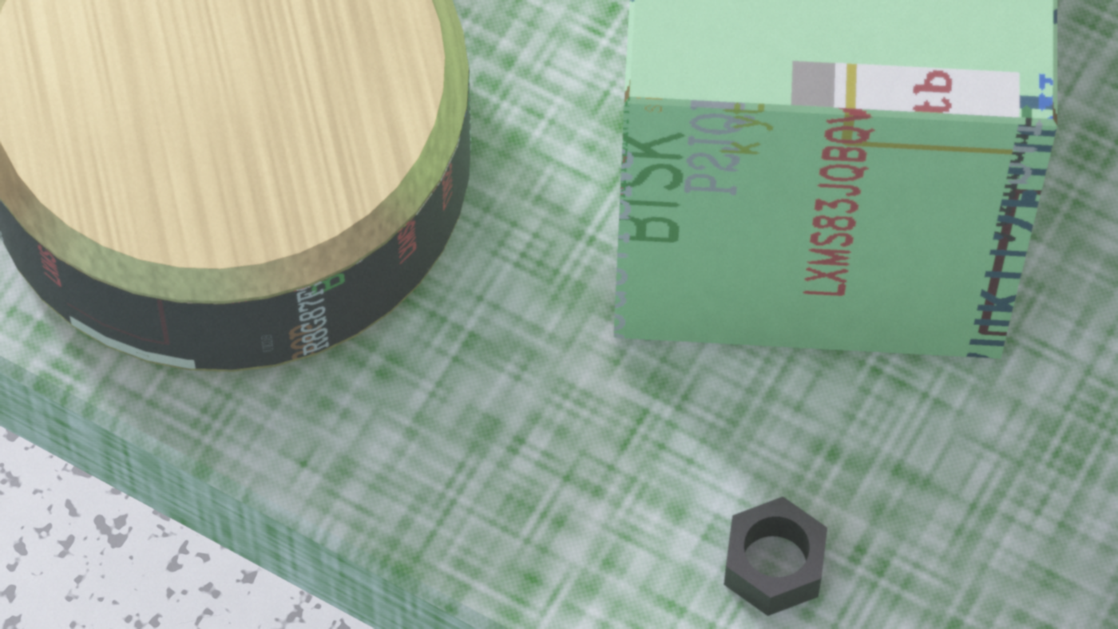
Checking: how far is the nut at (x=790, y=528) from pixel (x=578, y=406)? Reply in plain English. Measured in 3D, the distance from the nut at (x=790, y=528) to pixel (x=578, y=406) is 0.043 m.
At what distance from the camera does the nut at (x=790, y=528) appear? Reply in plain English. The nut at (x=790, y=528) appears at a camera distance of 0.678 m.
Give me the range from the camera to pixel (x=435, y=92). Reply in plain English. Pixel (x=435, y=92) has a depth from the camera of 0.681 m.
